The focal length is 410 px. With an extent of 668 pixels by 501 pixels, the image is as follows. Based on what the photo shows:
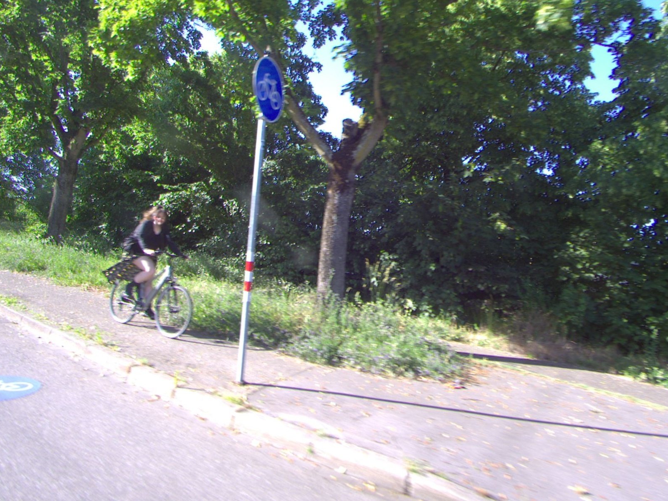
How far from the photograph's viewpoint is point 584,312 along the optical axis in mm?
8078

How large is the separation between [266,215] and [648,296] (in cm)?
1143

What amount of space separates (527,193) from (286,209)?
6857 mm

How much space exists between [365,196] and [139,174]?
1073 cm

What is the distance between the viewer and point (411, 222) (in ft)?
30.6

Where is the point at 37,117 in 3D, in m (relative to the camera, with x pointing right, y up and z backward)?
(-8.92, 3.84, -12.93)

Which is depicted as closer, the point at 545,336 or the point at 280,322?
the point at 280,322

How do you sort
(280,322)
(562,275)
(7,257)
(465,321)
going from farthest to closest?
1. (7,257)
2. (465,321)
3. (562,275)
4. (280,322)

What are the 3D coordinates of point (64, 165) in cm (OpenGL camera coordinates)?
(-847, 258, -1343)

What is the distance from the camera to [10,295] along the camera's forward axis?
7686 millimetres

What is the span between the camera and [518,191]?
11117mm

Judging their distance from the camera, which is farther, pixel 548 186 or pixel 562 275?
pixel 548 186

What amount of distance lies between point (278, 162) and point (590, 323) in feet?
33.2

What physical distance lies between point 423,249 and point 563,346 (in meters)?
3.63

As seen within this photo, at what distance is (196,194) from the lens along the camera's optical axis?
1659 cm

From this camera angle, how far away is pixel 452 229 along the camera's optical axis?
9758 mm

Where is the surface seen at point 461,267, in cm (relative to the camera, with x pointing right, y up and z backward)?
(304, -40, -971)

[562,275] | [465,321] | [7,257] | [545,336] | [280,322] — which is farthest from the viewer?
[7,257]

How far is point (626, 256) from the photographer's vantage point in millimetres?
8547

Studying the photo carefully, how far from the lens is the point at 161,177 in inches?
718

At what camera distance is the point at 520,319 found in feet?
29.6

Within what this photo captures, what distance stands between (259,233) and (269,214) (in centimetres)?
277
